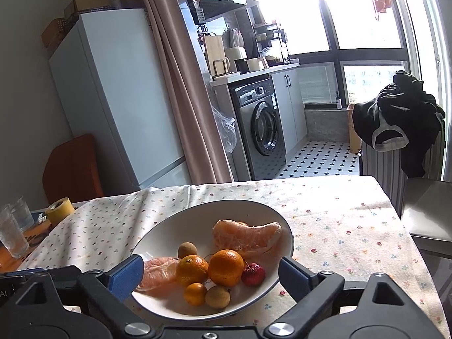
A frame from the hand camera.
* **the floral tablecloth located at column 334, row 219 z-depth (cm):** 31.0
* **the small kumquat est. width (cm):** 2.3
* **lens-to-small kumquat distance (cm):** 24.2
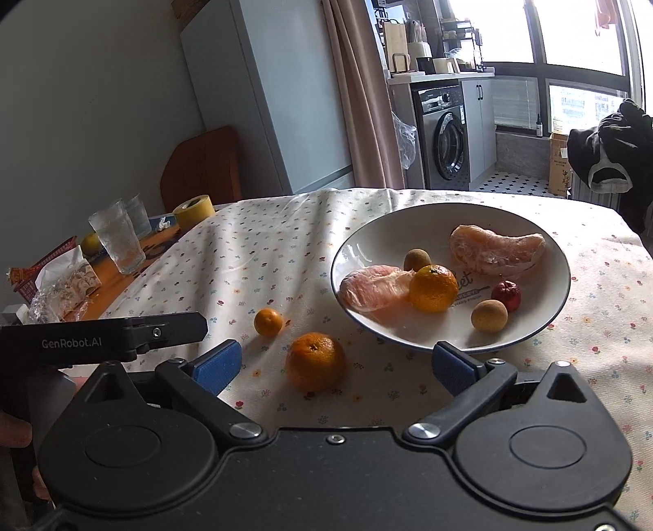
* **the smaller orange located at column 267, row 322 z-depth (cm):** 25.3
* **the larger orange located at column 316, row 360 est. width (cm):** 4.2
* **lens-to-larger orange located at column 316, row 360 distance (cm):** 19.1
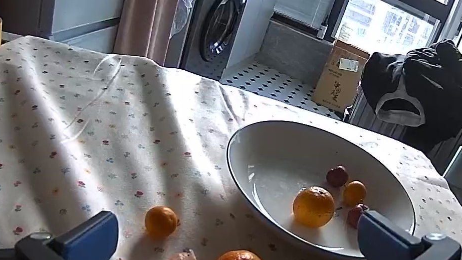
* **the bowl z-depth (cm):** 33.6
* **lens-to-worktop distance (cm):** 31.2
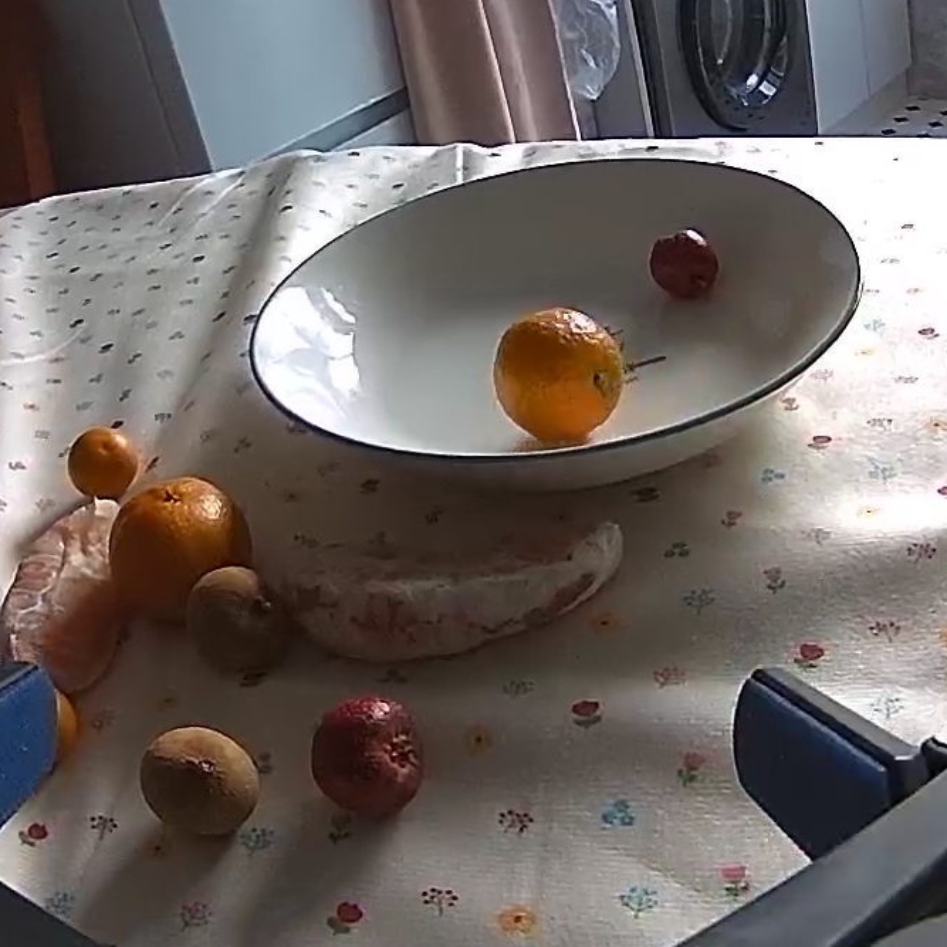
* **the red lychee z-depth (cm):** 22.0
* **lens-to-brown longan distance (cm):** 22.2
